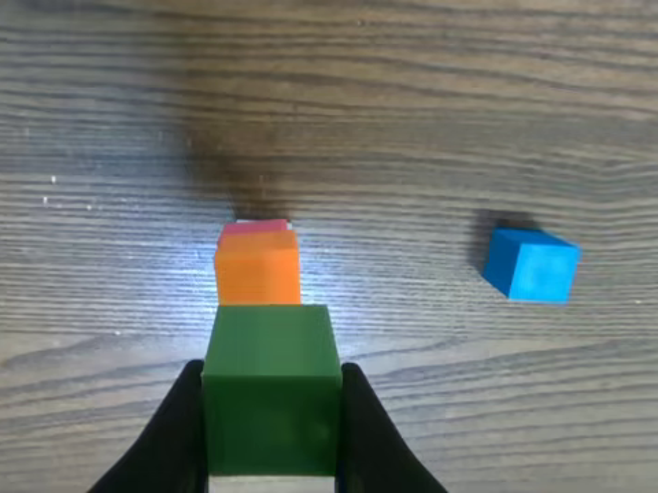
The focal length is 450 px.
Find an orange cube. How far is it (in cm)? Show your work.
Location: (258, 269)
Edges: (215, 270), (297, 266)
Apparent size = √((297 - 215)² + (270 - 266)²) = 82 px
Actual size ≈ 2.6 cm
Distance from the camera = focal length × actual size / apparent size = 450 × 2.6 / 82 = 14.3 cm
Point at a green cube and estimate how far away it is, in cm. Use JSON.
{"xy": [270, 386], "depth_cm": 8.7}
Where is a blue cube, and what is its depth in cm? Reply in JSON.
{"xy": [531, 263], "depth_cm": 19.1}
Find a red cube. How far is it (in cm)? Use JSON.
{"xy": [254, 226], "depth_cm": 17.5}
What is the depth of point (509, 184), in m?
0.207
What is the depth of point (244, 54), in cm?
19.3
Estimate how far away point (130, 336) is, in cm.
23.0
